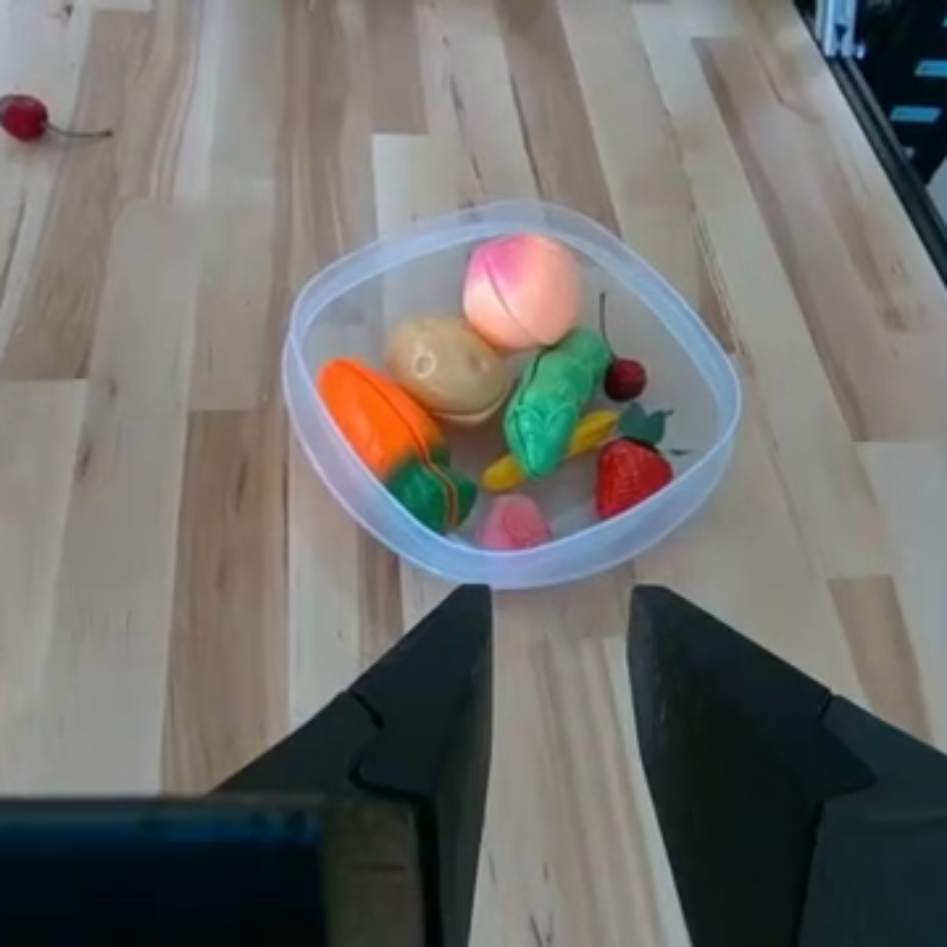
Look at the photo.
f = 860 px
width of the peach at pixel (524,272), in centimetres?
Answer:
Approx. 4.6 cm.
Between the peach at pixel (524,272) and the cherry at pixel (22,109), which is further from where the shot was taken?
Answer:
The cherry.
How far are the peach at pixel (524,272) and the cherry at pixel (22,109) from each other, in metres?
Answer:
Approx. 0.308 m.
